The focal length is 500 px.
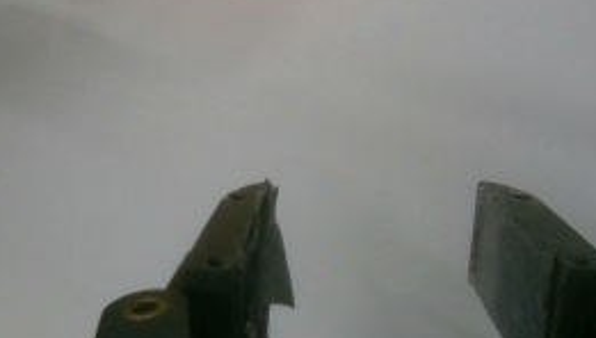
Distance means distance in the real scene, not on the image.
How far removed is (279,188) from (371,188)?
3.4cm

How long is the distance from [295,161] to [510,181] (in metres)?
0.08

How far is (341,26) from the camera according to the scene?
21.7cm

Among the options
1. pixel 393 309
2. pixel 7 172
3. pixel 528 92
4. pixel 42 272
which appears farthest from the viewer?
pixel 7 172

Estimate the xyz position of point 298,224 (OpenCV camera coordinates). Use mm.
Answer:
(0, 20, 176)

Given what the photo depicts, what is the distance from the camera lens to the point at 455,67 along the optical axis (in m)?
0.19

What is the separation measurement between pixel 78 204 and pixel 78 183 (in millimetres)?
10

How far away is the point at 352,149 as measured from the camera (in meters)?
0.18

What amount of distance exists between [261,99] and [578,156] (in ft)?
0.40

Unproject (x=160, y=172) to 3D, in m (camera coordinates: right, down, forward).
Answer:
(-0.055, 0.002, 0.205)

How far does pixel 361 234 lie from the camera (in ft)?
0.55

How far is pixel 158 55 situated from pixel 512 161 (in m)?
0.17

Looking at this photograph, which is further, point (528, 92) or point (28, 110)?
point (28, 110)

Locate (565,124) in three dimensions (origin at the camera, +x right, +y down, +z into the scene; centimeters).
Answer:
(9.3, -1.5, 16.6)

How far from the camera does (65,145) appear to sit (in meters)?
0.23

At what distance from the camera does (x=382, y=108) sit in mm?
190

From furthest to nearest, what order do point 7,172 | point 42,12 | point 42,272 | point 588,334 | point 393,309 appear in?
point 42,12, point 7,172, point 42,272, point 393,309, point 588,334

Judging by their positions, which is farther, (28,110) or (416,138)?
(28,110)

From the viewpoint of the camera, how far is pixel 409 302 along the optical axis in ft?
0.50

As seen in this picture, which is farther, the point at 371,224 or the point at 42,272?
the point at 42,272

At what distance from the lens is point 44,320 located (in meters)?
0.19

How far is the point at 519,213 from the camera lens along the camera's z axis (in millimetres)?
87

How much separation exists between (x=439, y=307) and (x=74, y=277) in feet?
0.44
